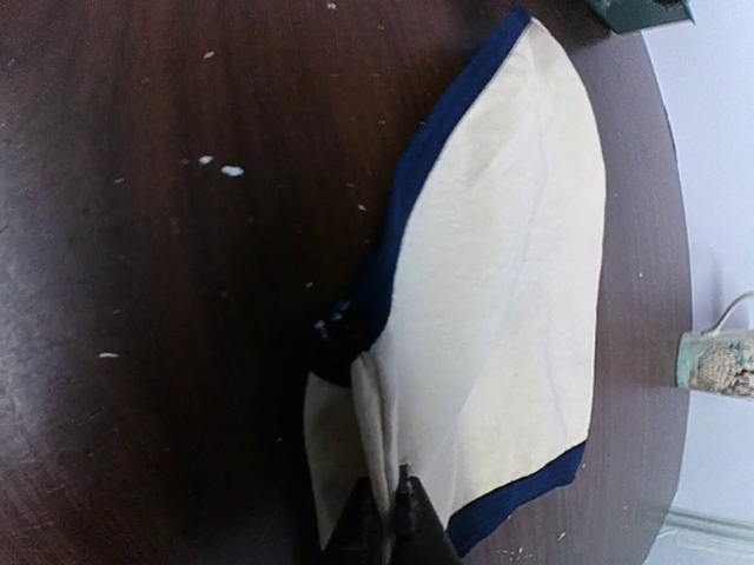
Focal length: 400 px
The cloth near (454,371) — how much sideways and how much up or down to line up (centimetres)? 2.2 centimetres right and 0.8 centimetres up
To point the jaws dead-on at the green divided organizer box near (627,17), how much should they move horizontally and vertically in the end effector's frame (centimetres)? 21.2 centimetres right and 19.7 centimetres up
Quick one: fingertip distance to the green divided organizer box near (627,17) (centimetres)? approximately 39.0 centimetres
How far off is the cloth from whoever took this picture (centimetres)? approximately 12.8 centimetres
